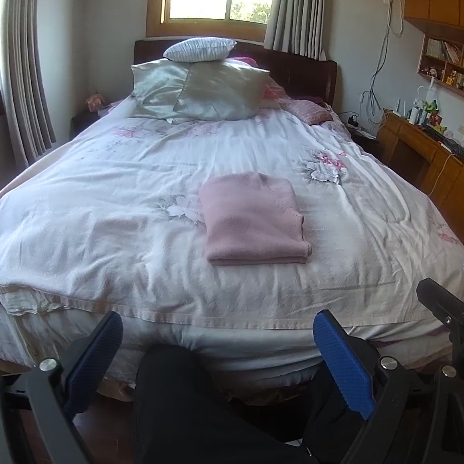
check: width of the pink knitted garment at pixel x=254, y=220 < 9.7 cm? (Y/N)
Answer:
N.
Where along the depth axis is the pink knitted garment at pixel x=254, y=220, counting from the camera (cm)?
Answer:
Around 51.0 cm.
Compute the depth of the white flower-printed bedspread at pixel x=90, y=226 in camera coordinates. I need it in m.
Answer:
Around 0.479 m.
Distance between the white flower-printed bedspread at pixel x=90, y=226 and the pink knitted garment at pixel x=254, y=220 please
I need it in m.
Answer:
Around 0.352 m.
